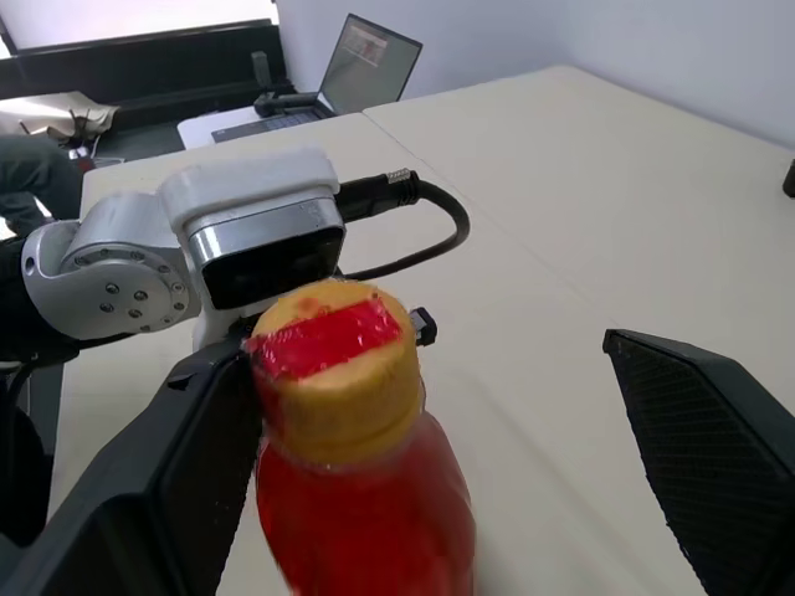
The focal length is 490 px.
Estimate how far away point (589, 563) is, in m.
0.24
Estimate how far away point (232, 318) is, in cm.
15.3
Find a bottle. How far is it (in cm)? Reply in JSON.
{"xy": [363, 496], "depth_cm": 9.4}
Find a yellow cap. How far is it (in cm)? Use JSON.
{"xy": [352, 410], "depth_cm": 8.1}
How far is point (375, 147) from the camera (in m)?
0.65
